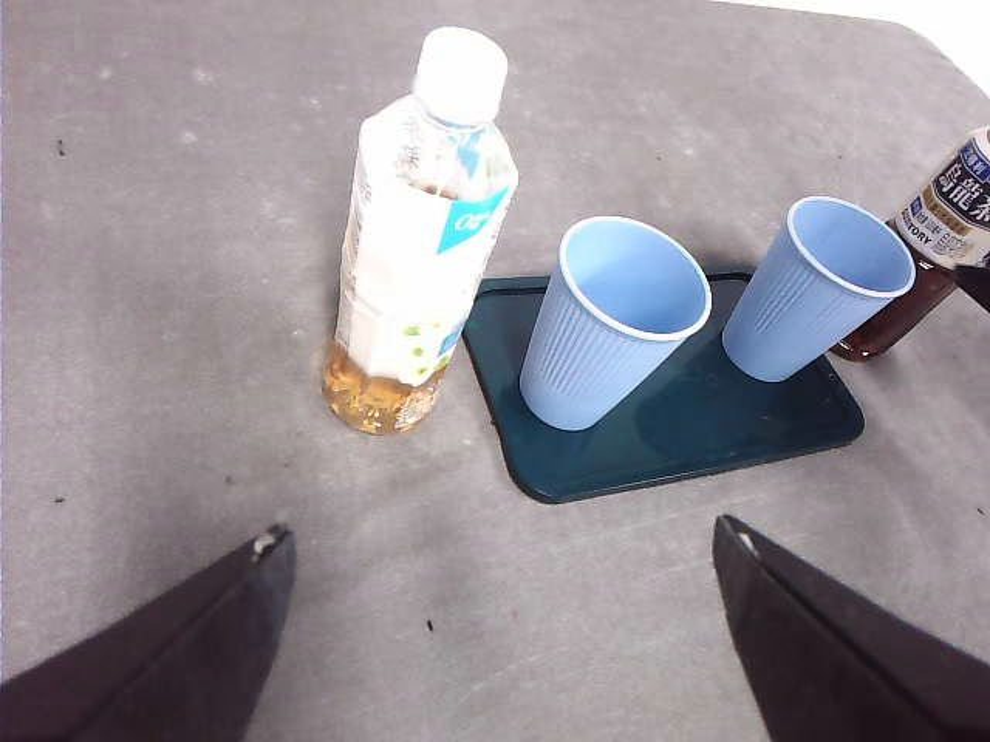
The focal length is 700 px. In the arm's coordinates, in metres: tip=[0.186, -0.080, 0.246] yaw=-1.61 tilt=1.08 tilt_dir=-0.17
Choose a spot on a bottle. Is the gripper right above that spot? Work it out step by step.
Bottle: pixel (435, 170)
Where the gripper would land: below the image
Gap right in the image ≈ -0.018 m
Gap up in the image ≈ 0.163 m
Image right, in the arm's axes = (cos(yaw), sin(yaw)) = (cos(-1.61), sin(-1.61)) = (-0.039, -0.999)
Image up, in the arm's axes = (-sin(yaw), cos(yaw)) = (0.999, -0.039)
Move = gap right × image right + gap up × image up = -0.018 × (-0.039, -0.999) + 0.163 × (0.999, -0.039) = (0.164, 0.012) m
Goal = tip + move = (0.186, -0.080) + (0.164, 0.012) = (0.350, -0.068) m
Distance to move = √(0.164² + 0.012²) = 0.164 m
Lined up (within 0.02 m)? 0.164 ≥ 0.02, so no
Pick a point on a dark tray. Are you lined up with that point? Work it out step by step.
Dark tray: pixel (699, 418)
Where the gripper would land: below the image
Gap right in the image ≈ 0.179 m
Gap up in the image ≈ 0.214 m
Image right, in the arm's axes = (cos(yaw), sin(yaw)) = (cos(-1.61), sin(-1.61)) = (-0.039, -0.999)
Image up, in the arm's axes = (-sin(yaw), cos(yaw)) = (0.999, -0.039)
Move = gap right × image right + gap up × image up = 0.179 × (-0.039, -0.999) + 0.214 × (0.999, -0.039) = (0.207, -0.187) m
Goal = tip + move = (0.186, -0.080) + (0.207, -0.187) = (0.393, -0.267) m
Distance to move = √(0.207² + (-0.187)²) = 0.279 m
Lined up (within 0.02 m)? 0.279 ≥ 0.02, so no
